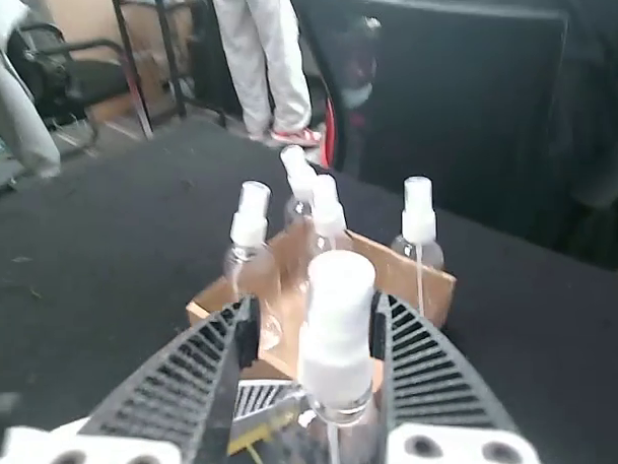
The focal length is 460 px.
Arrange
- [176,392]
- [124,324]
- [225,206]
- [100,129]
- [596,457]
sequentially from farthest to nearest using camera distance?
[100,129], [225,206], [124,324], [596,457], [176,392]

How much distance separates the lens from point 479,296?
395mm

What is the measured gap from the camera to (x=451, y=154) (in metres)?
0.646

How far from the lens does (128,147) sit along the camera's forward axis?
61.7cm

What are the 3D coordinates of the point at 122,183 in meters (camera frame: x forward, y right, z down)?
(0.553, -0.227, -0.059)

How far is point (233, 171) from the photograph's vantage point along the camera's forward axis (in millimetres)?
561

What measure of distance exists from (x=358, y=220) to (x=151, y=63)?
189.0cm

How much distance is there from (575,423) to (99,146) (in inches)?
78.82

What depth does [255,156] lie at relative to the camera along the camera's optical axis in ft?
1.912

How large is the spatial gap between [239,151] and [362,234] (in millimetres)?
220

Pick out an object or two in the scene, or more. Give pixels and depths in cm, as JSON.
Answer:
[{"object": "chair", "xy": [65, 71], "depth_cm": 156.2}]

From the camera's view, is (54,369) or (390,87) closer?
(54,369)

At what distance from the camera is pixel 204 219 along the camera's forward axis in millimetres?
492

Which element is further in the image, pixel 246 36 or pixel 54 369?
pixel 246 36

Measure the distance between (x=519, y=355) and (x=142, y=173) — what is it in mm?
455

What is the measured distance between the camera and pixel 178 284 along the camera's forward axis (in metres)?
0.422

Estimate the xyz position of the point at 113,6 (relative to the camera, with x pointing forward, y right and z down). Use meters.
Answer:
(1.826, -0.789, -0.909)

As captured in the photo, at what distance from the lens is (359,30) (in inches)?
25.11
